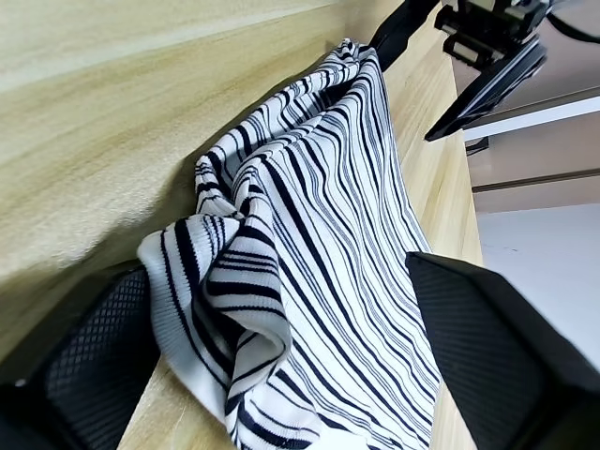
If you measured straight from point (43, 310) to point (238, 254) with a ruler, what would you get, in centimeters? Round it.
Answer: Looks like 5 centimeters.
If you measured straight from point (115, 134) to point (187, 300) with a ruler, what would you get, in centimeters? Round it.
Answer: Looks like 6 centimeters.
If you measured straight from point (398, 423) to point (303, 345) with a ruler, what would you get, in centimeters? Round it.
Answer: Looks like 13 centimeters.
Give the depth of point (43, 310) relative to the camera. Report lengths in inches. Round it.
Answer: 3 inches, roughly.
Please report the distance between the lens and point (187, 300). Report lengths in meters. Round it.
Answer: It's 0.08 meters away.
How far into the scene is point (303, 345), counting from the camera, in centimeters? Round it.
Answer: Somewhere near 14 centimeters.
